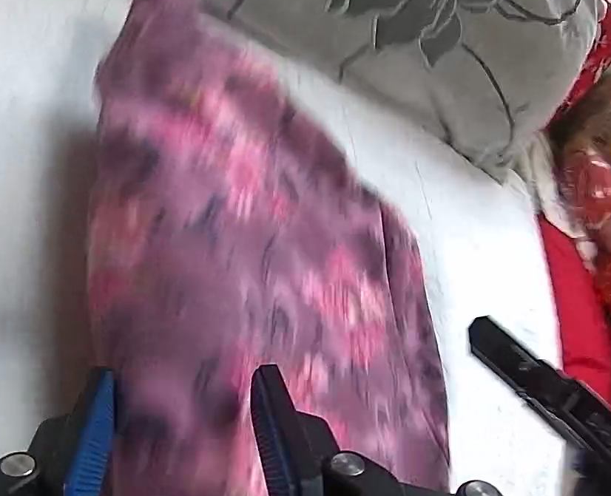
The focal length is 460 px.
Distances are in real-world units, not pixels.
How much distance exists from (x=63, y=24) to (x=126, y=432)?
0.192m

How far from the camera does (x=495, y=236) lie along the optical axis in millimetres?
450

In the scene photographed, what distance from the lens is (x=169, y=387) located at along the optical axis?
111mm

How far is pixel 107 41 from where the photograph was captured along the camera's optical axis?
19.7 centimetres

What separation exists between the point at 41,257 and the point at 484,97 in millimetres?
397

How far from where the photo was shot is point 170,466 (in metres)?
0.102

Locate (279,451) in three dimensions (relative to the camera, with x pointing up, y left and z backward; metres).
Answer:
(-0.040, 0.004, -0.084)

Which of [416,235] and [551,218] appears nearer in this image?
[416,235]

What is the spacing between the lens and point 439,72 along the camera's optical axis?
362mm

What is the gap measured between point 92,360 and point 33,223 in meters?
0.053

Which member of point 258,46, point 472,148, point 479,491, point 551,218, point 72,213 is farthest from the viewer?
point 551,218

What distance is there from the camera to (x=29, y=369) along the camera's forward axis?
119 millimetres

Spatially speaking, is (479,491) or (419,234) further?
(419,234)

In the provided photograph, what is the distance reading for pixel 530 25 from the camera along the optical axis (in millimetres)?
341

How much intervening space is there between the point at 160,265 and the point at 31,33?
0.143 metres

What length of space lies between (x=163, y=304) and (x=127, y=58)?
102 millimetres

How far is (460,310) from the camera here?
0.342 metres

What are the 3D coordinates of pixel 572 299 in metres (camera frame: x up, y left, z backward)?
(-0.080, -0.464, -0.674)

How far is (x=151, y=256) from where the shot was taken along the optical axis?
0.125 metres

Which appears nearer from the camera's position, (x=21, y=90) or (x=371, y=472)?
(x=371, y=472)

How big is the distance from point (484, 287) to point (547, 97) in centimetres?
20.9

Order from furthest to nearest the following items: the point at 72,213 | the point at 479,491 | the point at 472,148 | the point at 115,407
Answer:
the point at 472,148
the point at 72,213
the point at 115,407
the point at 479,491

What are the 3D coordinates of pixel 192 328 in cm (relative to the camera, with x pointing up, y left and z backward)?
(-2.2, 3.1, -12.0)
